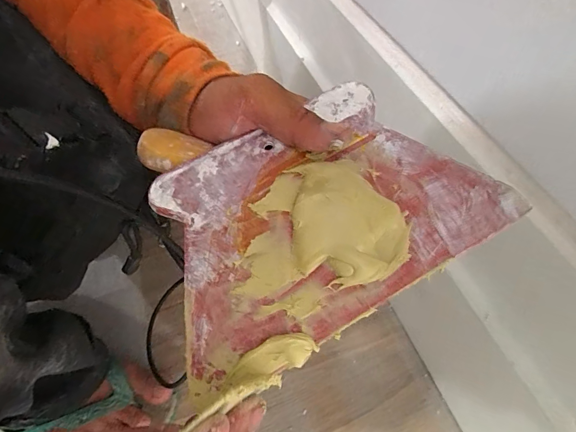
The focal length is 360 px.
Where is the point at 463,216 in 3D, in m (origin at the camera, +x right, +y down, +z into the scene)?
(0.084, 0.000, 0.169)

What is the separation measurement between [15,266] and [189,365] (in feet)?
0.552

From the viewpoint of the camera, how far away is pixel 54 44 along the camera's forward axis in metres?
0.271

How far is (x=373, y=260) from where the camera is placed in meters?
0.161

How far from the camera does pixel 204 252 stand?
0.177 m

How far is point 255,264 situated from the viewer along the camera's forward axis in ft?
0.562

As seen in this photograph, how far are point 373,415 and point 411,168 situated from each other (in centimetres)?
33.1

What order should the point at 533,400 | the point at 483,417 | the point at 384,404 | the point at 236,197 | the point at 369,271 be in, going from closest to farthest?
the point at 369,271, the point at 236,197, the point at 533,400, the point at 483,417, the point at 384,404

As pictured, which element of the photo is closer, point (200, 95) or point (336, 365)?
point (200, 95)

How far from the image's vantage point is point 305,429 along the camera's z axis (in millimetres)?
399

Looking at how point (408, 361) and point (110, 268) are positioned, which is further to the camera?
point (110, 268)

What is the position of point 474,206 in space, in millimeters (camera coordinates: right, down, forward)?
(89, -5, 169)

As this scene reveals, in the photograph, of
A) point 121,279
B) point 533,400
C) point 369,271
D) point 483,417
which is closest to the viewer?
point 369,271

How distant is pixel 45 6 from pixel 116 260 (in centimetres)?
37.1

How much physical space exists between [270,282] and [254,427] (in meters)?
0.059

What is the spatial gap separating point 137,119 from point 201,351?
0.176 m

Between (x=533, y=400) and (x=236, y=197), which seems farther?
(x=533, y=400)

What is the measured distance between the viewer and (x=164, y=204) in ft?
0.631

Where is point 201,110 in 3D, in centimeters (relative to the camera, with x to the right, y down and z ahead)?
(-4.8, -5.9, 20.8)

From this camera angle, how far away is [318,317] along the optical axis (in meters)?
0.157

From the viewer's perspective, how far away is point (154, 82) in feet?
0.750

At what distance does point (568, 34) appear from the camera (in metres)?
0.160

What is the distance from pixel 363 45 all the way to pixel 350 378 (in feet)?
1.192
